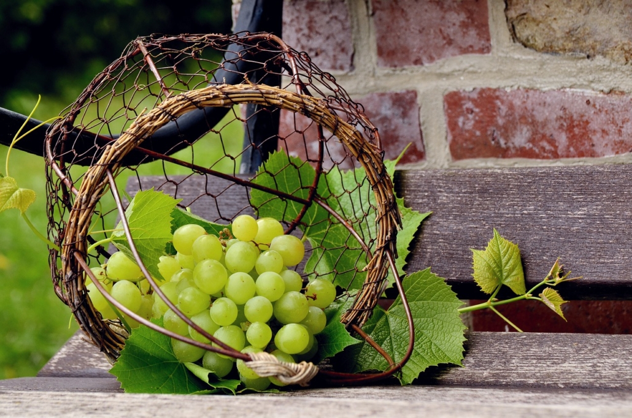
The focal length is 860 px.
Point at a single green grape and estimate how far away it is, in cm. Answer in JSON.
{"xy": [169, 295], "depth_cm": 55.2}
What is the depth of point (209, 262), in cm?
53.2
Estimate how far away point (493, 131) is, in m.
0.75
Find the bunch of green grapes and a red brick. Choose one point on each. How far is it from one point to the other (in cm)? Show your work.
Bunch of green grapes: at (237, 296), depth ≈ 53.0 cm
Red brick: at (380, 113), depth ≈ 78.6 cm
Gap across the image ≈ 17.8 cm
Depth gap = 78.6 - 53.0 = 25.6 cm
Distance = sqrt(gap across the image^2 + depth gap^2) = sqrt(17.8^2 + 25.6^2) = 31.2 cm
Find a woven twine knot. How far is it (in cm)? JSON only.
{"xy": [281, 369], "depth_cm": 46.4}
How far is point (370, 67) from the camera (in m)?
0.78
